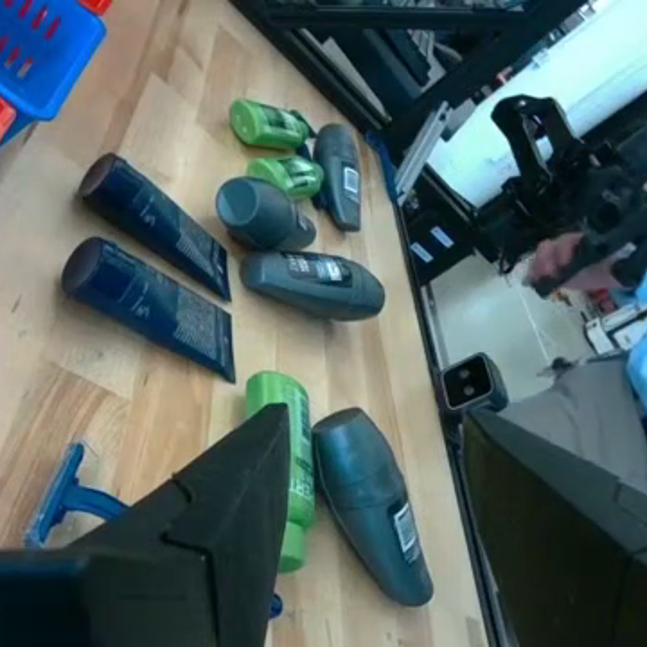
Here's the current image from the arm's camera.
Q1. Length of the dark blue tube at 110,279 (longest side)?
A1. about 82mm

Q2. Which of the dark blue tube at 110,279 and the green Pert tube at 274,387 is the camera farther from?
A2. the green Pert tube

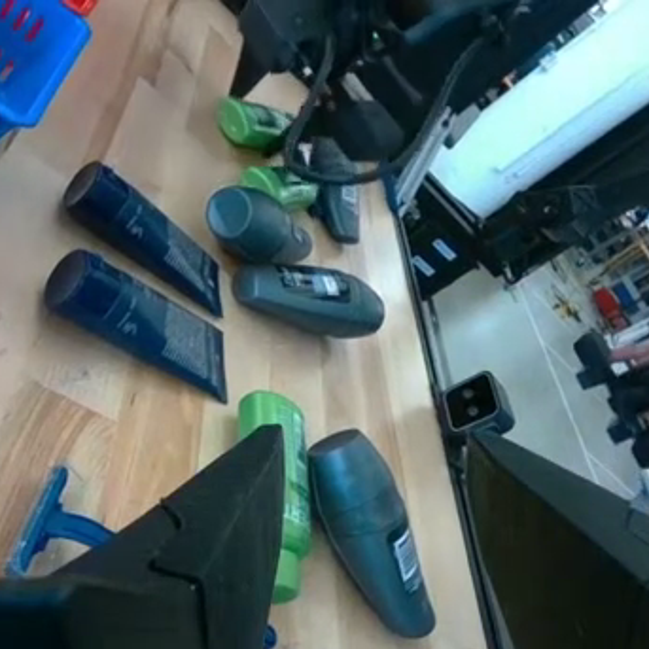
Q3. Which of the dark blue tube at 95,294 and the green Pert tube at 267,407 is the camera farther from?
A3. the green Pert tube

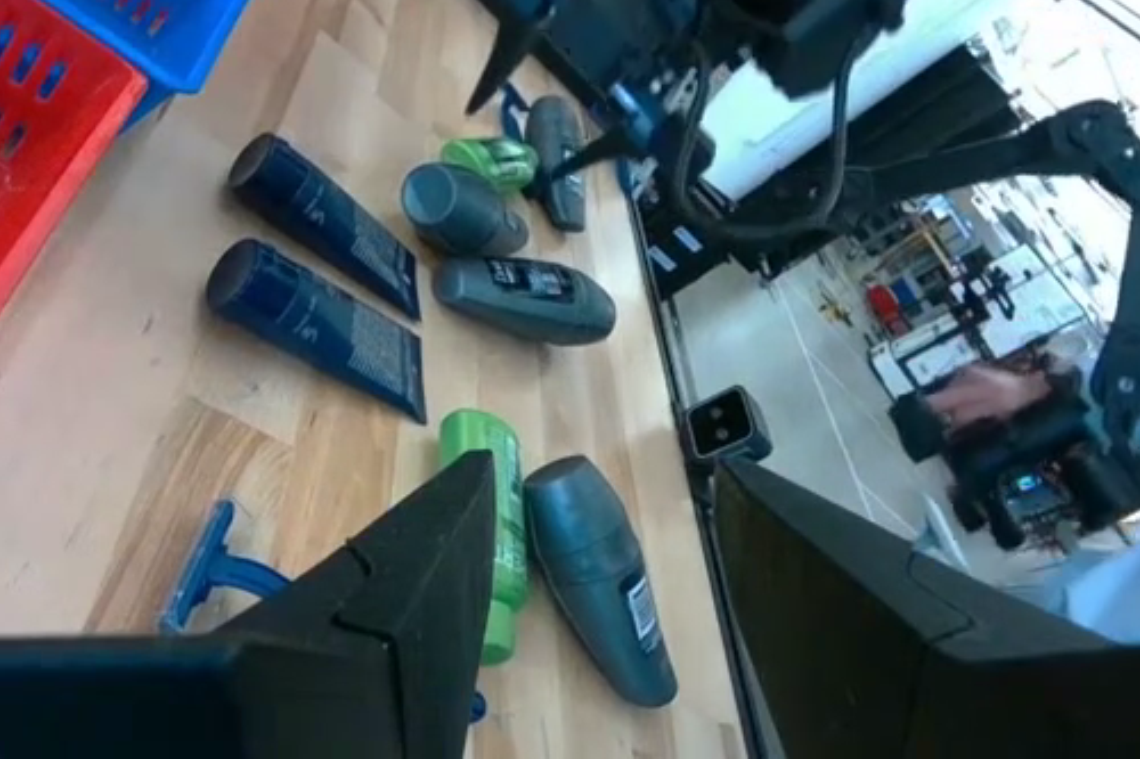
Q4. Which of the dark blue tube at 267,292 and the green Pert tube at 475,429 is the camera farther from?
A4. the green Pert tube

